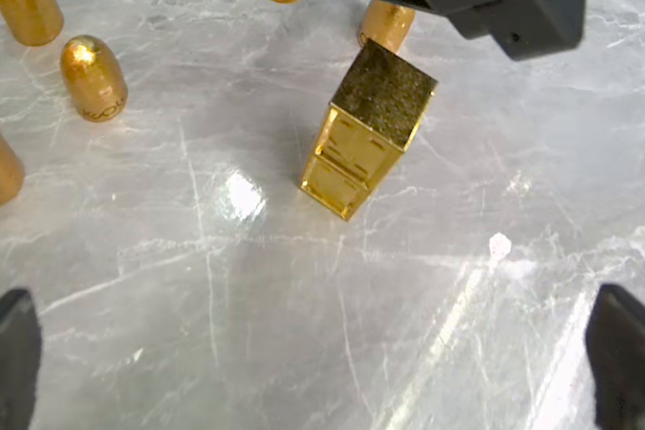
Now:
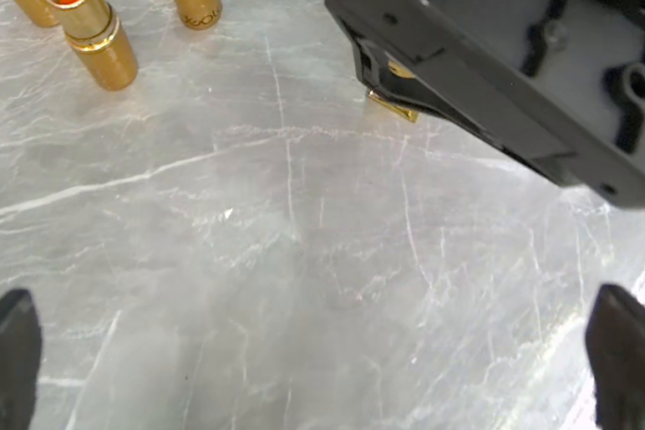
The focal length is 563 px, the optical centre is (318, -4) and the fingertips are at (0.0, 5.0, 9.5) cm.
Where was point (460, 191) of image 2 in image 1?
[403, 296]
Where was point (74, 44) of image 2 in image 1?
out of view
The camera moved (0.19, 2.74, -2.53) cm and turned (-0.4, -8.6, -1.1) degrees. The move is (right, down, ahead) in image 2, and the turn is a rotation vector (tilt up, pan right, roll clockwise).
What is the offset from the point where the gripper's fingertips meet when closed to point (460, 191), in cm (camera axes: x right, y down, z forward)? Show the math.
In image 1: (403, 296)
Lens distortion: small
Corrected for the turn = (403, 296) rotated by (0.4, 8.6, 1.1) degrees = (486, 304)
Disparity in y = 304 − 191 = 113 px
Pixels from centre = 304 − (-4) = 308 px
Depth = (focal length × move down − pixels from centre × move ahead) / disparity = (563 × 2.74 − 308 × (-2.53)) / 113 = (1542.62 − (-779.24)) / 113 = 2321.86 / 113 = 20.5 cm
Right of the camera ≈ 5.2 cm
Down from the camera ≈ 6.6 cm
Offset = (right, down, depth) − fingertips = (5.2, 6.6, 20.5) − (0.0, 5.0, 9.5) = (5.2, 1.6, 11.0) cm
Would closing now pinch that exact spot? no
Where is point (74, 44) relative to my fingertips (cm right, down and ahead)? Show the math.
In image 1: out of view, so can't triangulate
Depth by eye ≈ 20.0 cm
Right of the camera = (x − centre x) × depth / focal length = (74 − 318) × 20.0 / 563 = -8.7 cm
Down from the camera = (y − centre y) × depth / focal length = (44 − (-4)) × 20.0 / 563 = 1.7 cm
Offset = (right, down, depth) − fingertips = (-8.7, 1.7, 20.0) − (0.0, 5.0, 9.5) = (-8.7, -3.3, 10.5) cm
Would closing now pinch that exact spot? no
